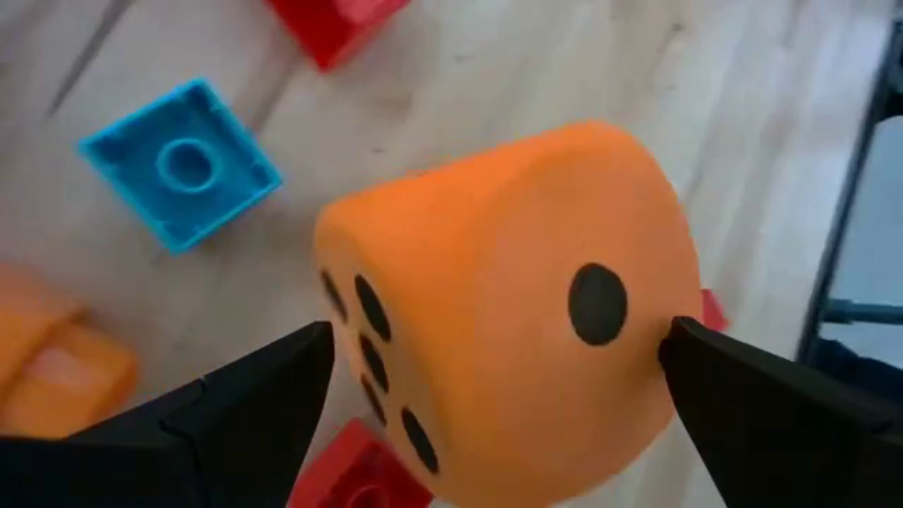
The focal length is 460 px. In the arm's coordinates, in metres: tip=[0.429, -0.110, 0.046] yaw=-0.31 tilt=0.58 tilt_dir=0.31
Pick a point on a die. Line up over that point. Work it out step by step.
Die: at (510, 265)
Spot straight below the gripper: (497, 337)
Error right in the image ≈ -0.011 m (measured in the arm's xy plane; from this camera angle, the point appears right of the landing spot)
Error up in the image ≈ 0.018 m
Image right, in the arm's axes = (cos(yaw), sin(yaw)) = (cos(-0.31), sin(-0.31)) = (0.952, -0.305)
Image up, in the arm's axes = (-sin(yaw), cos(yaw)) = (0.305, 0.952)
Move = error right * image right + error up * image up = -0.011 * (0.952, -0.305) + 0.018 * (0.305, 0.952) = (-0.005, 0.020) m
Goal = tip + move = (0.429, -0.110) + (-0.005, 0.020) = (0.424, -0.090) m
Distance to move = sqrt((-0.005)^2 + 0.020^2) = 0.021 m
Already lined up (within 0.02 m)? 0.021 >= 0.02, so no
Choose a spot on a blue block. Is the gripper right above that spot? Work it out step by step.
Blue block: at (177, 155)
Spot straight below the gripper: (497, 337)
Error right in the image ≈ -0.068 m
Error up in the image ≈ 0.045 m
Image right, in the arm's axes = (cos(yaw), sin(yaw)) = (cos(-0.31), sin(-0.31)) = (0.952, -0.305)
Image up, in the arm's axes = (-sin(yaw), cos(yaw)) = (0.305, 0.952)
Move = error right * image right + error up * image up = -0.068 * (0.952, -0.305) + 0.045 * (0.305, 0.952) = (-0.051, 0.064) m
Goal = tip + move = (0.429, -0.110) + (-0.051, 0.064) = (0.378, -0.046) m
Distance to move = sqrt((-0.051)^2 + 0.064^2) = 0.082 m
Lined up (within 0.02 m)? 0.082 >= 0.02, so no
